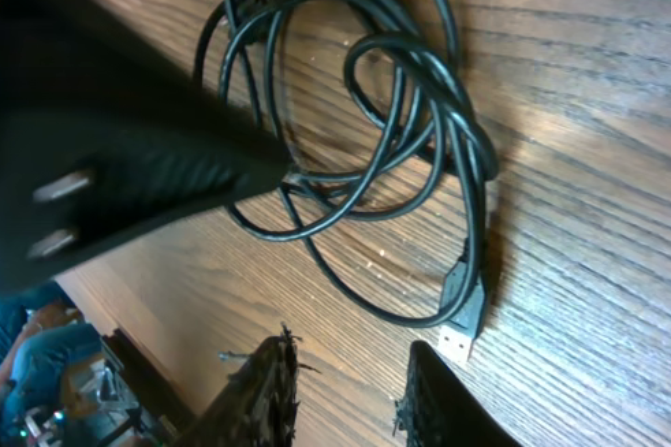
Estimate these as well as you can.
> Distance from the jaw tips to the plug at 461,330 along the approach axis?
2 inches.
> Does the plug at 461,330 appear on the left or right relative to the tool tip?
Right.
